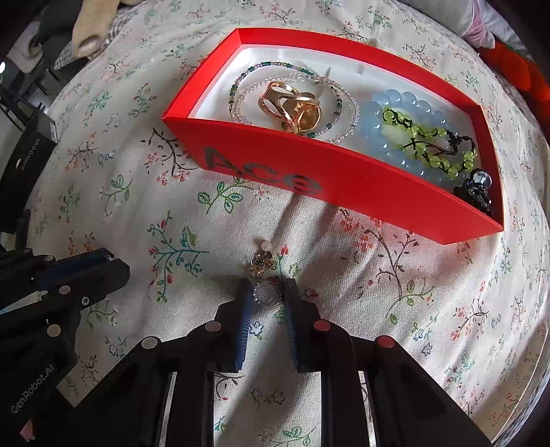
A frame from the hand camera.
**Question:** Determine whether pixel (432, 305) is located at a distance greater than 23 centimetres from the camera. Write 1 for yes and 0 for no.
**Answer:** 0

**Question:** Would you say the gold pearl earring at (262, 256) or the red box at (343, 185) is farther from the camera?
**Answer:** The gold pearl earring.

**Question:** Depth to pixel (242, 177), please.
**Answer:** The depth is 13.1 centimetres.

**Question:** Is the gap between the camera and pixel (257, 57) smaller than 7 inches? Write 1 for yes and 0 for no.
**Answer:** 1

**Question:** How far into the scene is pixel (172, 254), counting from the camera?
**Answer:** I'd estimate 12.2 centimetres.

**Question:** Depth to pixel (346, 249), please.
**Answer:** I'd estimate 11.5 centimetres.

